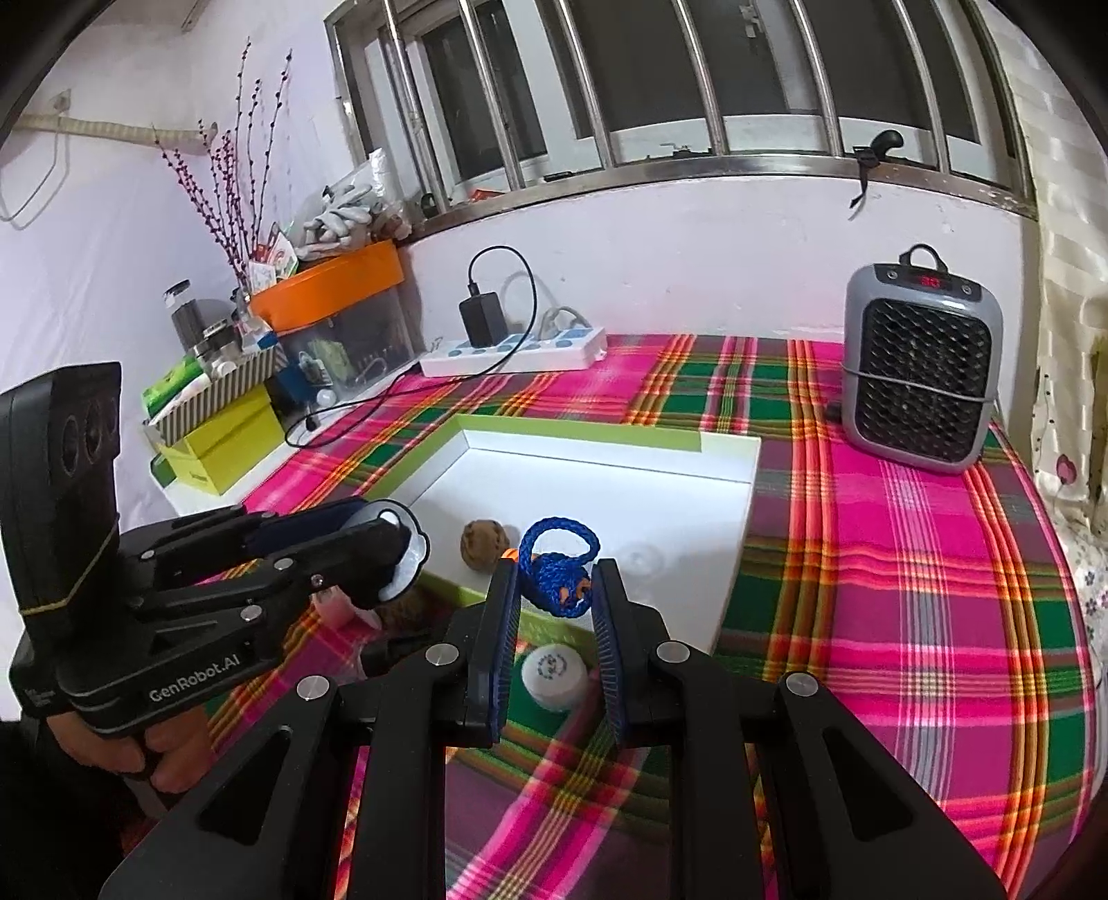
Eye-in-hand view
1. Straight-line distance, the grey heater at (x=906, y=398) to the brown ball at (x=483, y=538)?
277 millimeters
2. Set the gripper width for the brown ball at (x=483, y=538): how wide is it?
27 millimeters
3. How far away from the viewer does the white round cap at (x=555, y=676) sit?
162 millimeters
